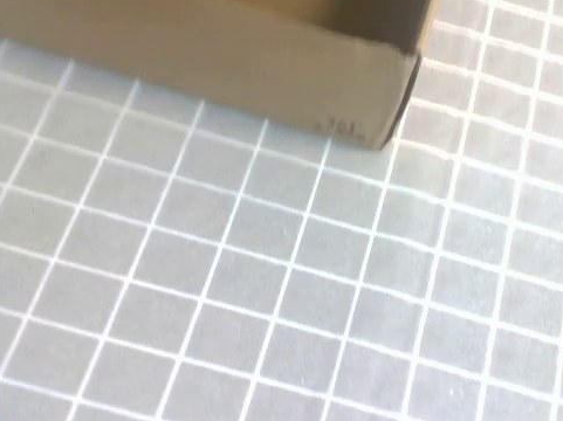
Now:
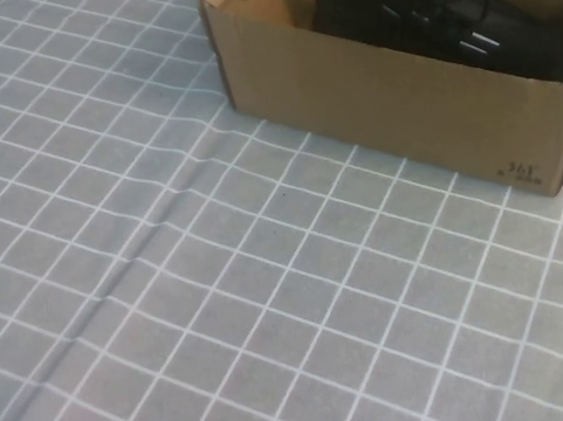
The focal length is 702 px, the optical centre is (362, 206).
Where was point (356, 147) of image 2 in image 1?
[137, 84]
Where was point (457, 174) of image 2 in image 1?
[267, 123]
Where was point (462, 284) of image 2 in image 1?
[277, 269]
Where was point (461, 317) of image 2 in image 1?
[276, 311]
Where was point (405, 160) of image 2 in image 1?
[203, 104]
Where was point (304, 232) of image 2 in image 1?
[74, 207]
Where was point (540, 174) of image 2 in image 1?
[363, 131]
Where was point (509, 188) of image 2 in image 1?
[329, 141]
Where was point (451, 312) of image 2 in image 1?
[264, 306]
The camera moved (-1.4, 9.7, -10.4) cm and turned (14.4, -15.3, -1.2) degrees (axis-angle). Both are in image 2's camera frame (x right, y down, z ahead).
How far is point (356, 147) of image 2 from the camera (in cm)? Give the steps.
In image 1: (137, 84)
Lens distortion: small
Without the rotation = (137, 84) rotated by (-14.4, 15.3, 1.2) degrees = (335, 262)
Shift in y = 262 − 147 = 115 px
Pixels from centre = 262 − 206 = 56 px
Depth = (focal length × move down − pixels from centre × move ahead) / shift = (702 × 9.7 − 56 × (-10.4)) / 115 = (6809.4 − (-582.4)) / 115 = 7391.8 / 115 = 64.3 cm
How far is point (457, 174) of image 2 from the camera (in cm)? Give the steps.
In image 1: (267, 123)
Lens distortion: small
Without the rotation = (267, 123) rotated by (-14.4, 15.3, 1.2) degrees = (456, 301)
Shift in y = 301 − 174 = 127 px
Pixels from centre = 301 − 206 = 95 px
Depth = (focal length × move down − pixels from centre × move ahead) / shift = (702 × 9.7 − 95 × (-10.4)) / 127 = (6809.4 − (-988)) / 127 = 7797.4 / 127 = 61.4 cm
